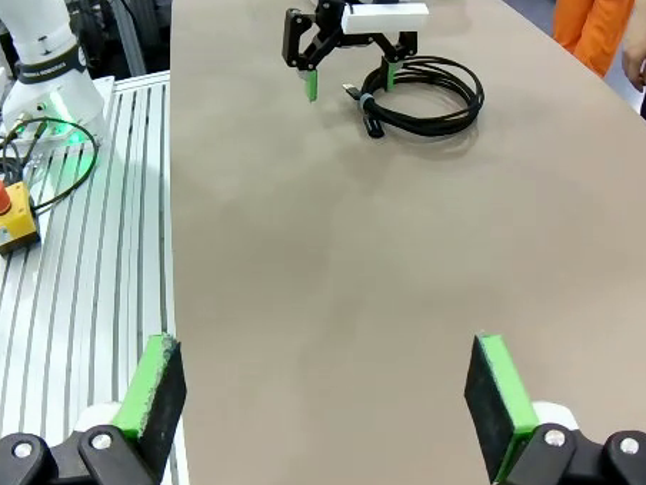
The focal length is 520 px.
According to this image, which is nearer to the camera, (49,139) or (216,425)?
(216,425)

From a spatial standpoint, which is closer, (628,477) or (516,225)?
(628,477)

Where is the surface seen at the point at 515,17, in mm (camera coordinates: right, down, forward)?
(336, -385, 796)

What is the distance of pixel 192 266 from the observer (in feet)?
1.470

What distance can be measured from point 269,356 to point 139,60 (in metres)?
1.938

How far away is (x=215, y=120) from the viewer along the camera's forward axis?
0.602 metres

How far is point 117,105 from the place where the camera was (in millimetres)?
937

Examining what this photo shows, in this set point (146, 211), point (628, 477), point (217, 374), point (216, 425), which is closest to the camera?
point (628, 477)

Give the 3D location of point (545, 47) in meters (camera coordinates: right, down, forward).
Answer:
(0.349, -0.299, 0.716)

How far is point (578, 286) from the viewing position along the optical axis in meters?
0.411

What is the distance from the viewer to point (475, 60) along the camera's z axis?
27.00 inches

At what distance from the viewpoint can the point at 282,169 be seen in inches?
20.96

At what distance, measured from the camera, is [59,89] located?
0.799m

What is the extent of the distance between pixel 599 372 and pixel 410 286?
171mm

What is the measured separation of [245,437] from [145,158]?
59.4 centimetres

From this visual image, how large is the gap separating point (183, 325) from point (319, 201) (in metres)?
0.179

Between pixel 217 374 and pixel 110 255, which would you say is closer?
pixel 217 374

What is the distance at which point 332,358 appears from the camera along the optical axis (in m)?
0.381

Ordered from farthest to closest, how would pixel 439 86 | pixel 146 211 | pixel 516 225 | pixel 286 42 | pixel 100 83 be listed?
pixel 100 83, pixel 146 211, pixel 439 86, pixel 286 42, pixel 516 225

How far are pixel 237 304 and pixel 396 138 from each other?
0.873ft

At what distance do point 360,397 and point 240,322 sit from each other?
11.4cm

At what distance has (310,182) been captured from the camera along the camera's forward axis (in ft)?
1.693

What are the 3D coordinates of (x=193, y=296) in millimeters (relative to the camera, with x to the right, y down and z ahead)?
(-109, 46, 425)
